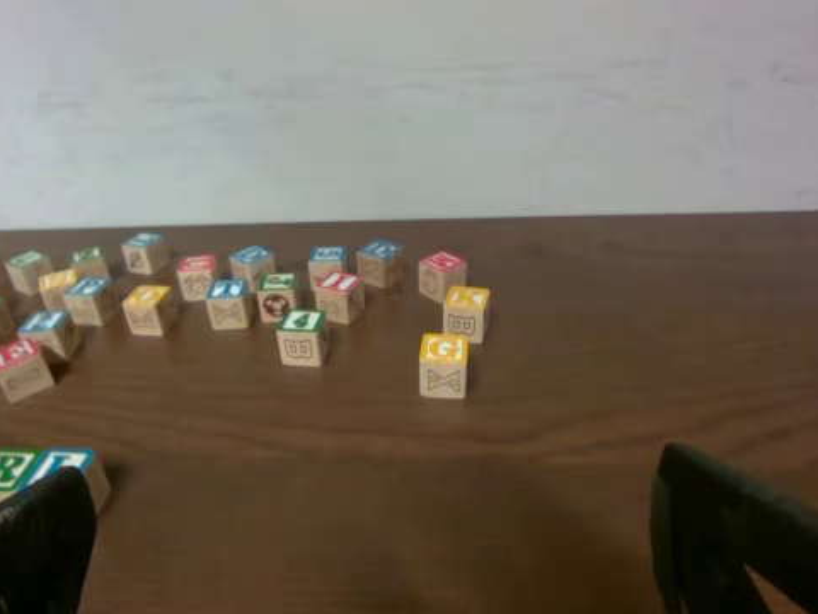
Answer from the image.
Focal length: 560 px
[request] I need to know whether the wooden block at pixel (445, 348) is less than 40 centimetres from the hand's fingertips.
[reply] yes
